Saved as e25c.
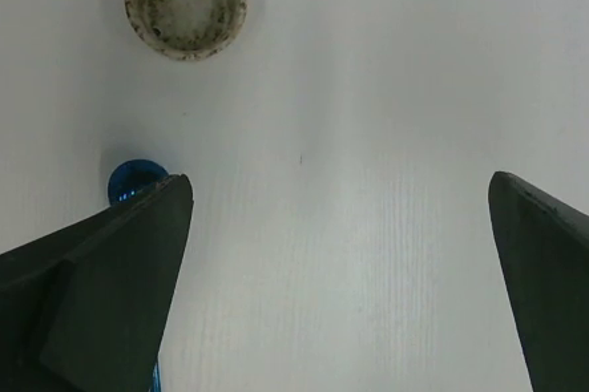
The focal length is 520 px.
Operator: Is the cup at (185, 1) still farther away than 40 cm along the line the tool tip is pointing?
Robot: nope
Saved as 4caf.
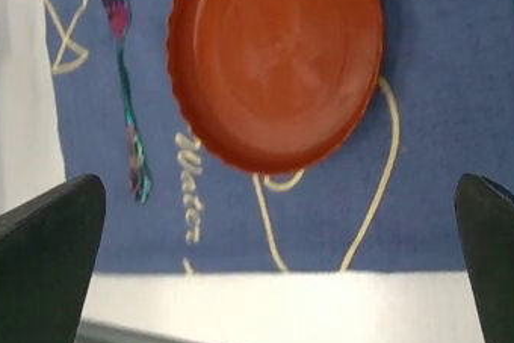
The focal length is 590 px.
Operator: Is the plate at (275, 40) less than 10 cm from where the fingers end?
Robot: nope
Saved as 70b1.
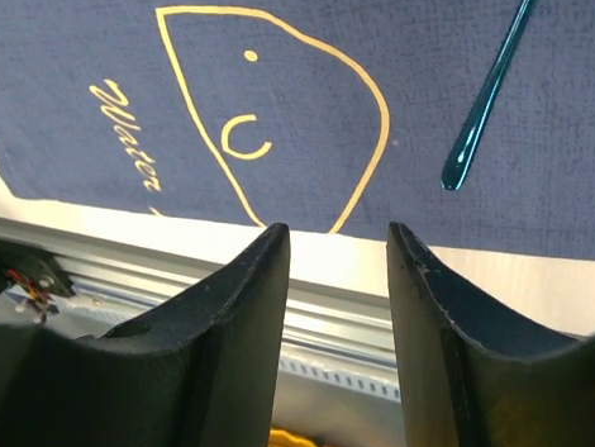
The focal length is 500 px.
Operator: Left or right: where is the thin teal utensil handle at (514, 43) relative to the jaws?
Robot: right
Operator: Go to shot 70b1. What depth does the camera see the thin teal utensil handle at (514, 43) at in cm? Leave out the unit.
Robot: 18.8
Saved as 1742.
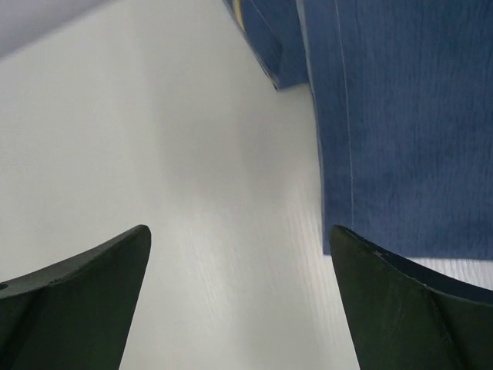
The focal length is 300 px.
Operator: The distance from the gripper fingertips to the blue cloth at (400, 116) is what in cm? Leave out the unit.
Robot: 12.8
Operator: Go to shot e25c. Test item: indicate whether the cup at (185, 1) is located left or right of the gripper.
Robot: left
